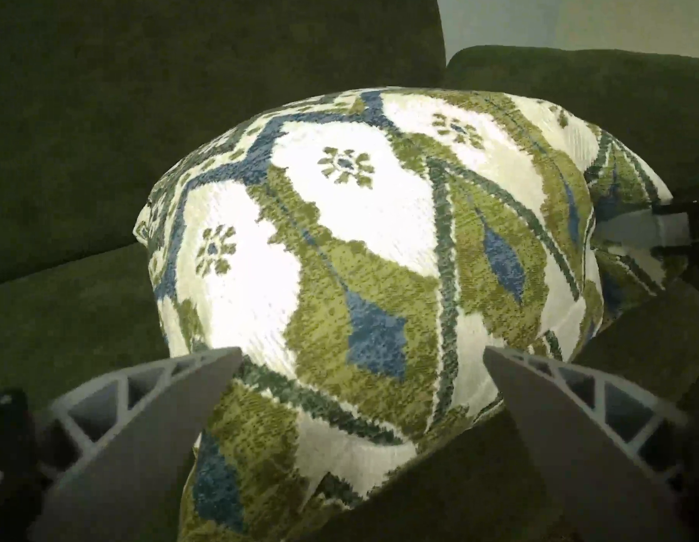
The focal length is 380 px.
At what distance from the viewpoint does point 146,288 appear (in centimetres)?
46.5

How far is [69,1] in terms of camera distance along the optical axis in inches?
17.34

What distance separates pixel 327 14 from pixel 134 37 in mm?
315

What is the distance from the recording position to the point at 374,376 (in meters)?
0.15

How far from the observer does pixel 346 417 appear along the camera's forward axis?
0.484 feet

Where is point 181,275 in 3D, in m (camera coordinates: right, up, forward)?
(-0.092, -0.003, 0.202)

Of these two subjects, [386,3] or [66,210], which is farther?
[386,3]

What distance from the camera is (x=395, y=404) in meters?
0.16

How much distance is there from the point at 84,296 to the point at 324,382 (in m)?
0.46

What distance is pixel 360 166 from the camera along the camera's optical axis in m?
0.20

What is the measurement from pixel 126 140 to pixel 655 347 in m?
0.74

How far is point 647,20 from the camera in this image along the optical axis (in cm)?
101.4

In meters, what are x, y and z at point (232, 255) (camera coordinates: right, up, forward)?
(-0.057, 0.007, 0.181)

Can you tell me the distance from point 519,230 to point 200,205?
0.19 metres

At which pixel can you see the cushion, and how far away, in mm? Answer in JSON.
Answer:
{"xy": [350, 294], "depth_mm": 164}

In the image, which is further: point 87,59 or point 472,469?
point 87,59

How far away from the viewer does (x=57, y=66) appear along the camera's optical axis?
45.1 centimetres

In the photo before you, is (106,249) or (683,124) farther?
(106,249)
